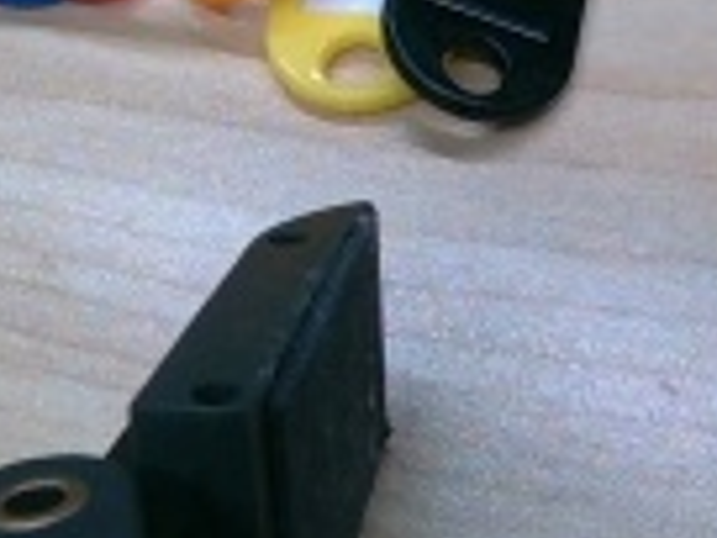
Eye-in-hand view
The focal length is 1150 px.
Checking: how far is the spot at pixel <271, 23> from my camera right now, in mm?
131 millimeters
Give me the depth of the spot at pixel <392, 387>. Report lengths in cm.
11.2 centimeters
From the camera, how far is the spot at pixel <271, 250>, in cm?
8.9 centimeters
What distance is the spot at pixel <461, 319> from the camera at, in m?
0.115 meters
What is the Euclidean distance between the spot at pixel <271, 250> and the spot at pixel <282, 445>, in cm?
2.3 centimeters
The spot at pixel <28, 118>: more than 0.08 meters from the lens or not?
yes
